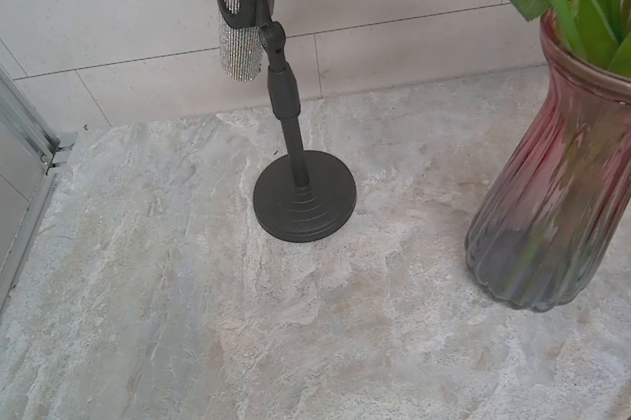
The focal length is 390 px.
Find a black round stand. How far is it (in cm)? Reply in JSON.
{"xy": [300, 214], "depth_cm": 40.4}
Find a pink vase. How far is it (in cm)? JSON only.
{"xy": [552, 206], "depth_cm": 26.2}
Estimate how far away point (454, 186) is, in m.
0.423
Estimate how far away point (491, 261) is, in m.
0.319
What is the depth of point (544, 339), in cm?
32.6
